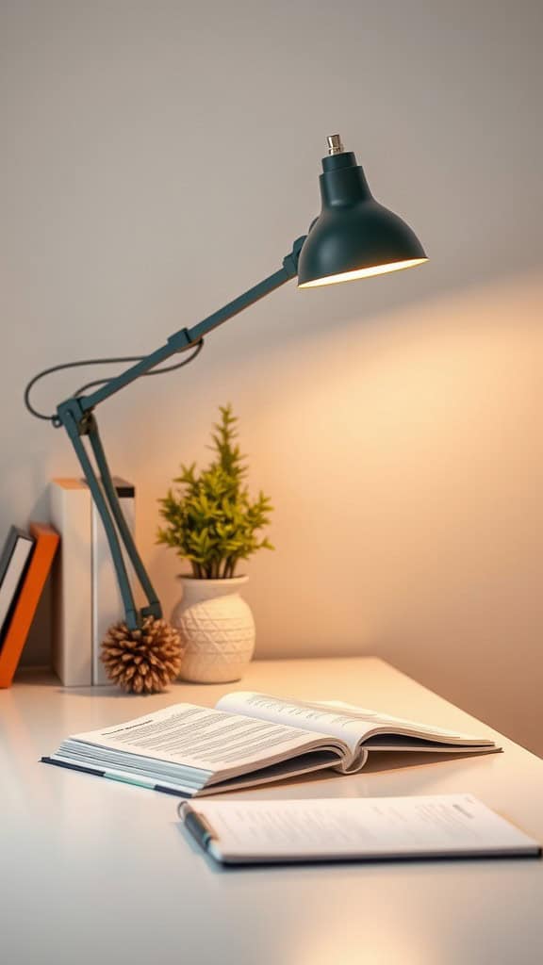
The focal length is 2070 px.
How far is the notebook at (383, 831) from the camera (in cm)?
188.1
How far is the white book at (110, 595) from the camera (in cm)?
243.7
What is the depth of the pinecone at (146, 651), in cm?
238.3
